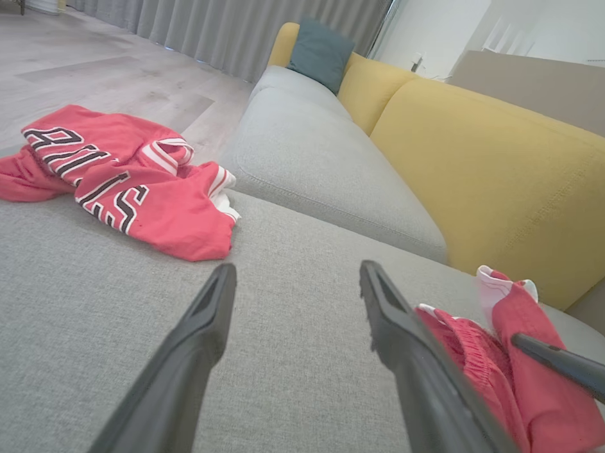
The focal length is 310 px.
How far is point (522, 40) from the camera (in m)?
1.557
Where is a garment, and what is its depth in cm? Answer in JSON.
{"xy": [106, 157], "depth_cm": 28.6}
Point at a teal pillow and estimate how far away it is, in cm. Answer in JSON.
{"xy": [323, 49], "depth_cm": 245.5}
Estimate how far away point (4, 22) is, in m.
1.838
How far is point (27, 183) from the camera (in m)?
0.266
